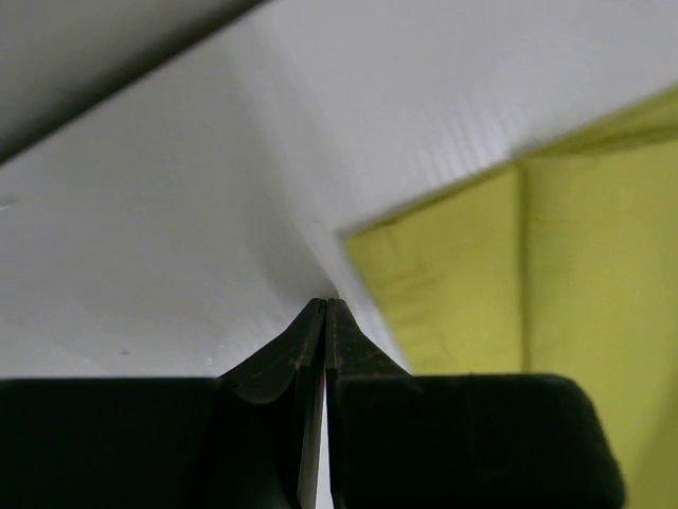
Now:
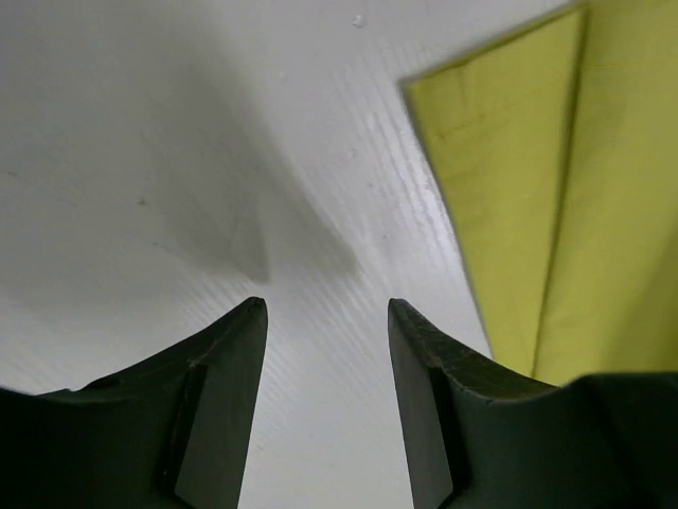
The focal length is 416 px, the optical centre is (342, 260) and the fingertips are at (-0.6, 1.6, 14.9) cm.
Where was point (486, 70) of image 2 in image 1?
[418, 227]
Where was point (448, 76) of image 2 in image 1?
[379, 234]
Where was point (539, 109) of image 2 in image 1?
[483, 262]
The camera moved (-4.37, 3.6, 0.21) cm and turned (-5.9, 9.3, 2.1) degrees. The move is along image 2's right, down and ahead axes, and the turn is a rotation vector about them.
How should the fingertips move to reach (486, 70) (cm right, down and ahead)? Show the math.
In image 1: (418, 227)
Lens distortion: small
Corrected for the turn = (418, 227) rotated by (5.9, -9.3, -2.1) degrees = (348, 183)
Disparity in x = 348 - 486 = -138 px
Pixels from centre = 348 - 342 = 6 px
Depth = (focal length * move right - pixels from centre * move ahead) / disparity = (416 * (-4.37) - 6 * 0.21) / (-138) = (-1817.92 - 1.26) / (-138) = -1819.18 / (-138) = 13.2 cm
Right of the camera = (x - centre x) * depth / focal length = (486 - 342) * 13.2 / 416 = 4.6 cm
Down from the camera = (y - centre y) * depth / focal length = (70 - 260) * 13.2 / 416 = -6.0 cm
Offset = (right, down, depth) - fingertips = (4.6, -6.0, 13.2) - (-0.6, 1.6, 14.9) = (5.2, -7.6, -1.7) cm
Between the fingers? no
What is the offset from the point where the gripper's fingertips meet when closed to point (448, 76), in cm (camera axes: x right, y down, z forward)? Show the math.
In image 1: (379, 234)
Lens distortion: small
Corrected for the turn = (379, 234) rotated by (5.9, -9.3, -2.1) degrees = (310, 190)
Disparity in x = 310 - 448 = -138 px
Pixels from centre = 310 - 342 = -32 px
Depth = (focal length * move right - pixels from centre * move ahead) / disparity = (416 * (-4.37) - (-32) * 0.21) / (-138) = (-1817.92 - (-6.72)) / (-138) = -1811.2 / (-138) = 13.1 cm
Right of the camera = (x - centre x) * depth / focal length = (448 - 342) * 13.1 / 416 = 3.3 cm
Down from the camera = (y - centre y) * depth / focal length = (76 - 260) * 13.1 / 416 = -5.8 cm
Offset = (right, down, depth) - fingertips = (3.3, -5.8, 13.1) - (-0.6, 1.6, 14.9) = (3.9, -7.4, -1.8) cm
Between the fingers? no
